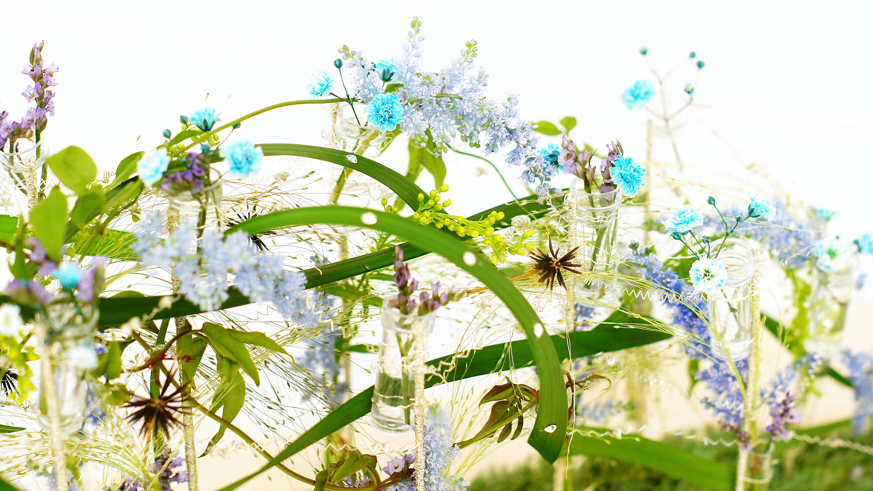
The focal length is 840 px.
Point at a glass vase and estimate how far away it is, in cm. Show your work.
Location: (66, 360)
Edge pixels: (65, 433), (68, 297)
Size in the image = sqrt((68 - 65)^2 + (433 - 297)^2) = 136 px
True size ≈ 5.9 cm
Depth = focal length * true size / size in the image = 840 * 5.9 / 136 = 36.4 cm
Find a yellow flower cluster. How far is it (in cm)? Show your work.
Location: (465, 226)
Edge pixels: (383, 200), (532, 249)
Size in the image = sqrt((532 - 383)^2 + (249 - 200)^2) = 157 px
True size ≈ 8.5 cm
Depth = focal length * true size / size in the image = 840 * 8.5 / 157 = 45.5 cm
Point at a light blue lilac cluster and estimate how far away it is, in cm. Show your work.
Location: (445, 103)
Edge pixels: (340, 51), (546, 164)
Size in the image = sqrt((546 - 340)^2 + (164 - 51)^2) = 235 px
True size ≈ 13.9 cm
Depth = focal length * true size / size in the image = 840 * 13.9 / 235 = 49.7 cm
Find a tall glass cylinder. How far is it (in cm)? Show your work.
Location: (398, 369)
Edge pixels: (389, 433), (395, 297)
Size in the image = sqrt((395 - 389)^2 + (433 - 297)^2) = 136 px
True size ≈ 7.2 cm
Depth = focal length * true size / size in the image = 840 * 7.2 / 136 = 44.5 cm
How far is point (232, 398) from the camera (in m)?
0.43
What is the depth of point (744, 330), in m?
0.58
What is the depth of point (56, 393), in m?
0.37
